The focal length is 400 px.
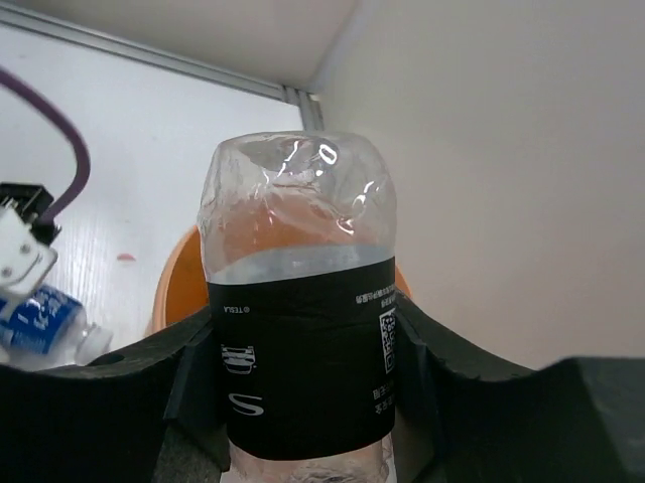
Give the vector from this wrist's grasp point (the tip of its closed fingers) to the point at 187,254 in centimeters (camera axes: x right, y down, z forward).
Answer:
(-10.3, -0.7, 15.1)

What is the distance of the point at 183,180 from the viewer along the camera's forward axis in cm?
59.9

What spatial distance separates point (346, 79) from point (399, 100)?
0.186 metres

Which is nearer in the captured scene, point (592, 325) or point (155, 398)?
point (155, 398)

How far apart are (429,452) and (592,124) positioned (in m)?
0.429

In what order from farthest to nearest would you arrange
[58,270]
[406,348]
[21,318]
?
[58,270] > [21,318] > [406,348]

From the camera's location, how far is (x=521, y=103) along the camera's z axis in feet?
1.498

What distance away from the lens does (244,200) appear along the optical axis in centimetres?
10.4

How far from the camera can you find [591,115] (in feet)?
1.285

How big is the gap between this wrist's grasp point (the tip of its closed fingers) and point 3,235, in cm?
25.4

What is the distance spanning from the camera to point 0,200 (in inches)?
12.72

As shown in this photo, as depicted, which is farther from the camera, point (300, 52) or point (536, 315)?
point (300, 52)

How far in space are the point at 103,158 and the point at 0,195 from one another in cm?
23.3

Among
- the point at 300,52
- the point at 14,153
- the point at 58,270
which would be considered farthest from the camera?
the point at 300,52

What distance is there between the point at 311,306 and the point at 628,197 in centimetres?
38.6

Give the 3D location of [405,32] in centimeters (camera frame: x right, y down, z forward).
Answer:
(12.1, -33.6, 64.1)

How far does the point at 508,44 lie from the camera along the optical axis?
0.477 meters

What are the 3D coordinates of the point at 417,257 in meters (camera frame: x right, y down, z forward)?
(0.127, 0.027, 0.583)

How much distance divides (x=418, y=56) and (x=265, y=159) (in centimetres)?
58.4

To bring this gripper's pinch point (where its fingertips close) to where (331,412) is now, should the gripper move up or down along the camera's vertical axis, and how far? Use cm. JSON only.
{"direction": "down", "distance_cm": 2.4}

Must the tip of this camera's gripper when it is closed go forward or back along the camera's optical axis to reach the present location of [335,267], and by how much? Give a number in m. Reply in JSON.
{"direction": "back", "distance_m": 0.051}

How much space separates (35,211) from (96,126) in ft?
0.932

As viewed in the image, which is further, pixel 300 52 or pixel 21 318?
pixel 300 52

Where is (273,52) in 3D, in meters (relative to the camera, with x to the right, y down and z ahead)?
(-0.118, -0.378, 0.800)

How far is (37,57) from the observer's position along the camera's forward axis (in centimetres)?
56.9

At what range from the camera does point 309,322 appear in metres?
0.096

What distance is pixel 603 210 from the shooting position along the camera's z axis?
377 millimetres
